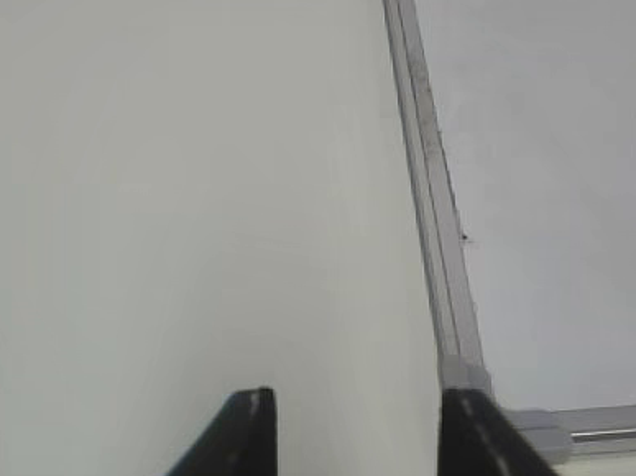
I'd like the distance from the camera to point column 410, row 406. In inches, please. Round it.
14in
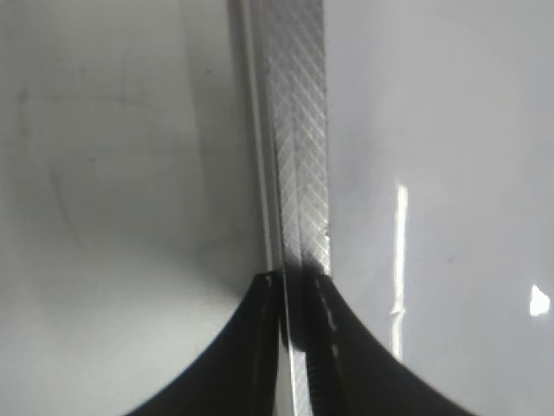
I'd like the distance from the camera to point column 292, row 301. In inches, please. Round it.
5in
